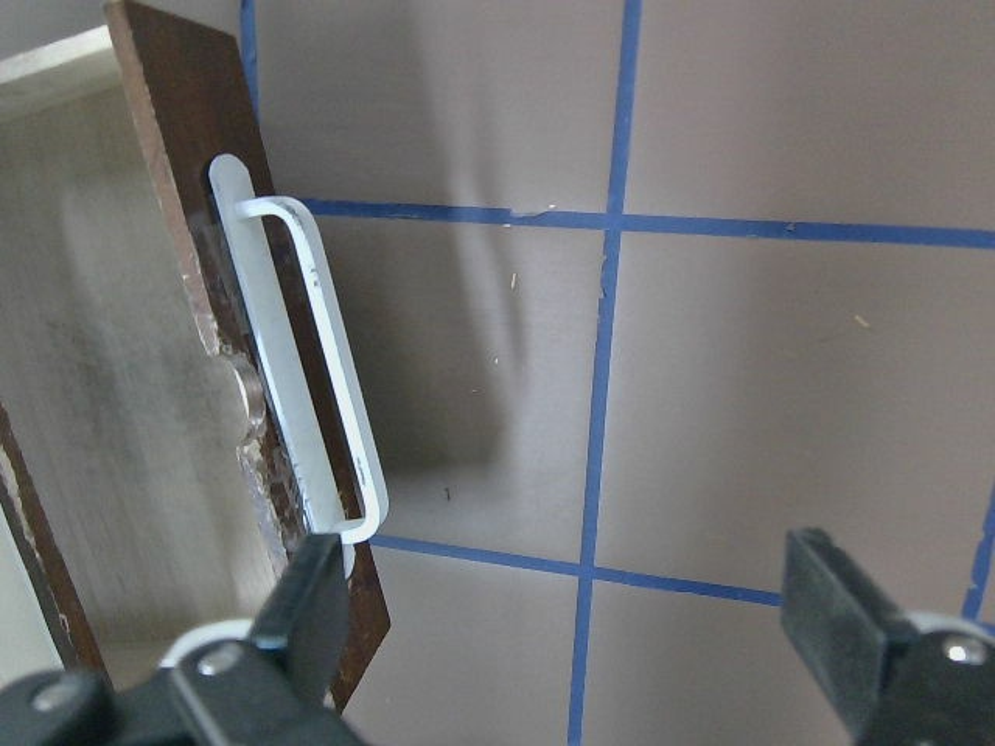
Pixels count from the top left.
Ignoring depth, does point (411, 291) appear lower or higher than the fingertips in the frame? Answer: higher
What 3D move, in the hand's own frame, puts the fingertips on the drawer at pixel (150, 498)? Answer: 22.2 cm left, 8.6 cm down and 23.8 cm forward
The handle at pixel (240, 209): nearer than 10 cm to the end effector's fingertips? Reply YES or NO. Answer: NO
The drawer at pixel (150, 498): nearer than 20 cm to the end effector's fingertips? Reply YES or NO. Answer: NO
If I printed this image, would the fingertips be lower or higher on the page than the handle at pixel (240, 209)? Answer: lower
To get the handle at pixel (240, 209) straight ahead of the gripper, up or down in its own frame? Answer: up
